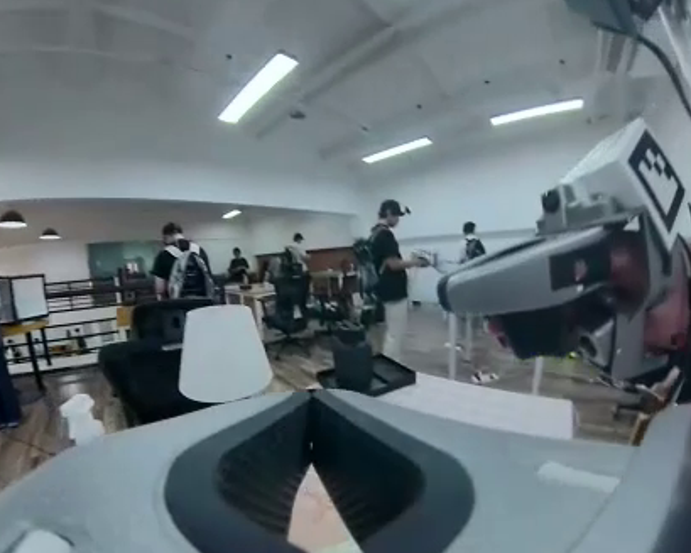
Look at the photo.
Depth to pixel [330, 219], please. Don't use digits. Nineteen feet
Figure out the depth difference between pixel [252, 190] and the closer pixel [330, 83]
Don't use digits. Three feet
Depth of pixel [250, 136] from the viewer? Don't use digits. Twelve feet
